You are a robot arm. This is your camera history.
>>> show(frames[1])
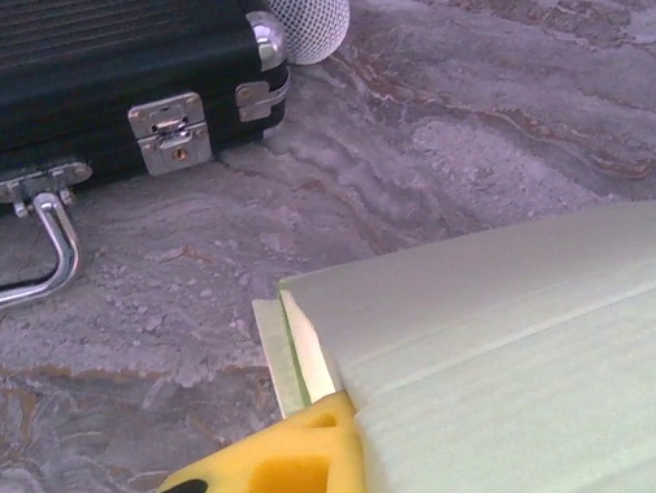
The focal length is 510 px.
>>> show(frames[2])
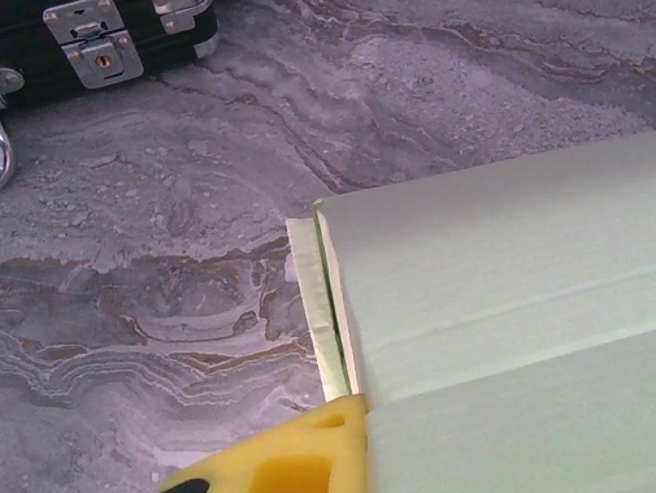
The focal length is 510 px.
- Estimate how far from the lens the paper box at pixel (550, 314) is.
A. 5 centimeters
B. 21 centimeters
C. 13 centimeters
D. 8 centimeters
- D. 8 centimeters
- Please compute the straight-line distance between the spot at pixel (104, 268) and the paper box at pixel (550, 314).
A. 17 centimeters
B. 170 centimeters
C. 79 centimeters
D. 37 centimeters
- A. 17 centimeters
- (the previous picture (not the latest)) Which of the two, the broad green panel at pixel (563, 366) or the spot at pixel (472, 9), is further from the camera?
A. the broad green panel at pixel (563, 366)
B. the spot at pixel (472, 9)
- B. the spot at pixel (472, 9)
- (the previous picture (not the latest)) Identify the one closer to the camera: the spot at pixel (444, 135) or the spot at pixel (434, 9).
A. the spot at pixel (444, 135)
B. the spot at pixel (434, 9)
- A. the spot at pixel (444, 135)
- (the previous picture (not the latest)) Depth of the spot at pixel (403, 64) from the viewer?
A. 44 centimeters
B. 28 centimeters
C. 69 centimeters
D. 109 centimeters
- B. 28 centimeters
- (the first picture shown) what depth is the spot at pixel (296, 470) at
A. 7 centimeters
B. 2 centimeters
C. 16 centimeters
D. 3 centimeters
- A. 7 centimeters
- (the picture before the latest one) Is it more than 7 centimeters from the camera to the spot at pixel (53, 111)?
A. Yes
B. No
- A. Yes
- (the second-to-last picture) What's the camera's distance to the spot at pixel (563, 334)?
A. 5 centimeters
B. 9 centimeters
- B. 9 centimeters
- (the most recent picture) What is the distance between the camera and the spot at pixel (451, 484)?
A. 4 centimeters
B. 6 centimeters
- B. 6 centimeters
